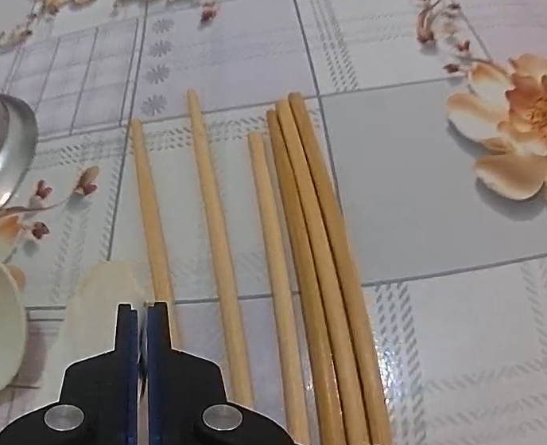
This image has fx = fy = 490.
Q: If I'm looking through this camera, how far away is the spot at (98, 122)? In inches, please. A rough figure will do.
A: 10 inches
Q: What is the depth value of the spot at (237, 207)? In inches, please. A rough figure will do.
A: 8 inches
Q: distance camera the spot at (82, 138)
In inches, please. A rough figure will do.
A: 9 inches
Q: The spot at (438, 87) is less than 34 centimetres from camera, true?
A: yes
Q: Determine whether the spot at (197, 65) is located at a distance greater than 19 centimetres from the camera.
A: yes
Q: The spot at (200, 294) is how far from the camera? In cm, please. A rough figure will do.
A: 18 centimetres
